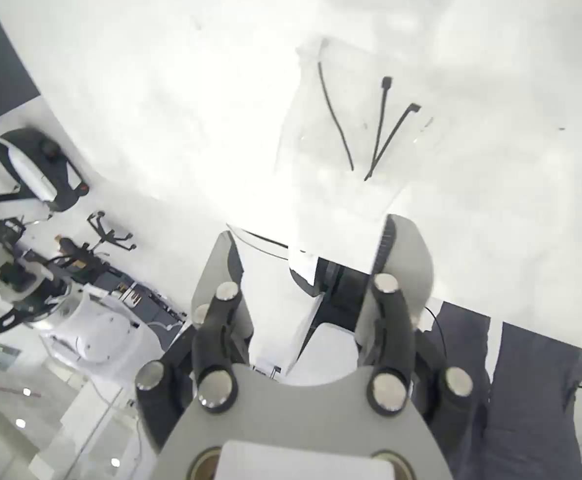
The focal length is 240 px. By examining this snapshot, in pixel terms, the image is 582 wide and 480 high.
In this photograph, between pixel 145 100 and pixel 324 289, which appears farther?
pixel 324 289

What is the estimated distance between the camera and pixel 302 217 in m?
0.28

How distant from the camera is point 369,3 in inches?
4.66

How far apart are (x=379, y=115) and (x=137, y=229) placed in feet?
9.72

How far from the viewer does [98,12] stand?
0.18 m

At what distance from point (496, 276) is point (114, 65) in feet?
1.44

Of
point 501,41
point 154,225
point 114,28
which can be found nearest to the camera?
point 501,41

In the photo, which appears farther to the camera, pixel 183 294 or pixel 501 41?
pixel 183 294

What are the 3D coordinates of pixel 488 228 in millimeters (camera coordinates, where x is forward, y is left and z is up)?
(190, -169, 10)

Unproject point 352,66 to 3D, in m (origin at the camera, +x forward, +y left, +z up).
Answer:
(0.145, -0.041, 0.113)

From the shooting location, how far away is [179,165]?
296 mm

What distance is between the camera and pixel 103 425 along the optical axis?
148.95 inches

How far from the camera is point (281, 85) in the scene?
0.566 ft

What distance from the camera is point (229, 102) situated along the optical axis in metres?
0.20

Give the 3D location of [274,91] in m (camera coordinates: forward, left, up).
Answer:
(0.178, 0.011, 0.116)

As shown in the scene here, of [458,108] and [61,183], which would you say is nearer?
[458,108]

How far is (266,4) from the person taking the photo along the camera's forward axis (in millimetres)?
137

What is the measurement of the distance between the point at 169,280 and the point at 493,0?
12.262 feet

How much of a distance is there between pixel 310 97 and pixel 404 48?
67 mm

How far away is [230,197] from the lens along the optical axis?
0.30 meters

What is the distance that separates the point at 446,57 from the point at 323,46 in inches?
2.87

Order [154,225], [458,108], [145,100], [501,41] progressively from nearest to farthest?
[501,41] < [458,108] < [145,100] < [154,225]

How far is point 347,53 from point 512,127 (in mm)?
113
